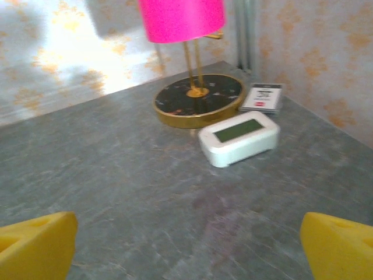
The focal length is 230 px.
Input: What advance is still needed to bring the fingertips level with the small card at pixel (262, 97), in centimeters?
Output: Looks like 27.8 cm.
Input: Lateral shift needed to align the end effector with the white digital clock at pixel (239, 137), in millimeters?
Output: 58 mm to the right, more or less.
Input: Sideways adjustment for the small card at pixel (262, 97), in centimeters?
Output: Close to 11.4 cm to the right.
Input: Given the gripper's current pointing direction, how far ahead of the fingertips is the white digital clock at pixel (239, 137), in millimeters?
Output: Approx. 168 mm.
